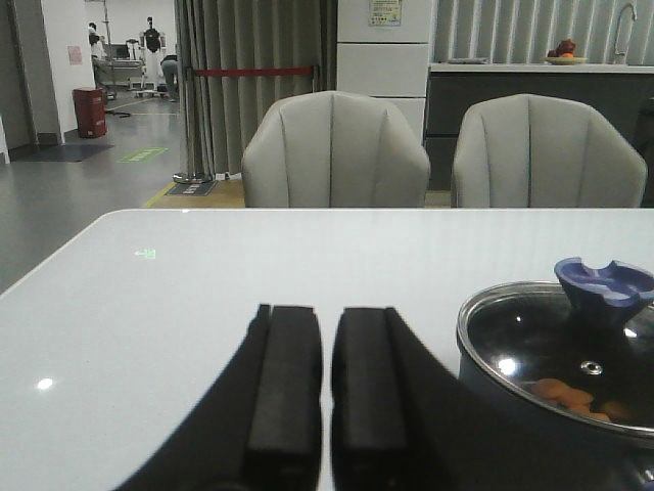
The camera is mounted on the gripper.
how far is it the surface at (301,147) to the surface at (371,285)
0.8m

What's the length of the vector from the surface at (276,153) to the surface at (202,262)?
0.7m

What's the depth to the surface at (276,153)?
1.3m

Say how far the surface at (593,292) is from the surface at (408,172).
1.0m

Give me the range from the camera to the surface at (301,147).
1.3m

